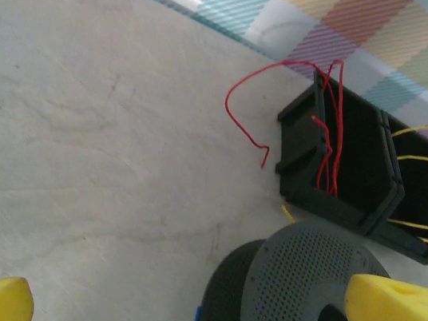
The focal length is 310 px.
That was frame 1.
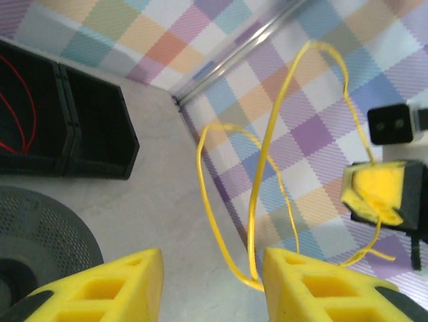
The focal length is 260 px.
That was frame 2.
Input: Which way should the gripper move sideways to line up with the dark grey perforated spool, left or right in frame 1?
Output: right
